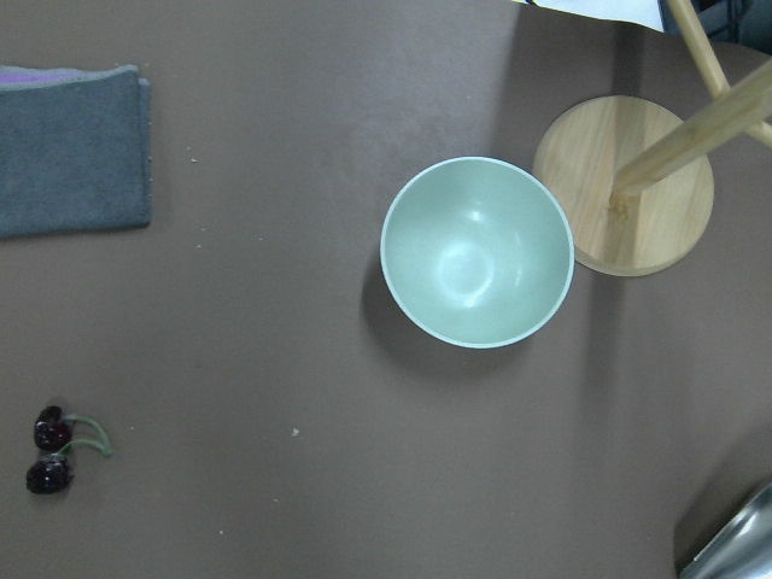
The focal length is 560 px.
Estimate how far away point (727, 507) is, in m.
0.423
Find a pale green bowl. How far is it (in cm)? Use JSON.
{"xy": [478, 241], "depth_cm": 42.8}
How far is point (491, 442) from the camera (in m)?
0.415
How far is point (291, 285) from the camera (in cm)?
42.1
